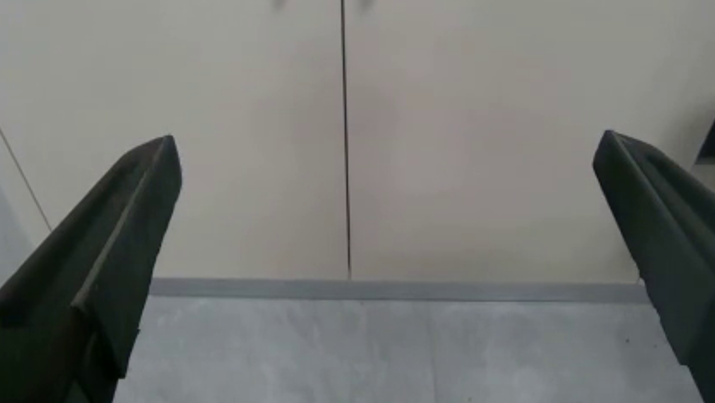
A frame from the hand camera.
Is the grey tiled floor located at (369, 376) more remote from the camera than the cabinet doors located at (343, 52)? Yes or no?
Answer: yes
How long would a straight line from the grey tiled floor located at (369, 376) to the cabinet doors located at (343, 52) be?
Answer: Close to 47 centimeters.
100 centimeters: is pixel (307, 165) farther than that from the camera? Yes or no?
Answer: no
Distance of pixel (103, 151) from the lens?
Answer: About 64 centimeters from the camera.
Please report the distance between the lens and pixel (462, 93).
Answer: Approximately 57 centimeters.
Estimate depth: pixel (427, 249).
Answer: About 75 centimeters from the camera.
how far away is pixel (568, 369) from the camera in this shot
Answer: Roughly 81 centimeters.
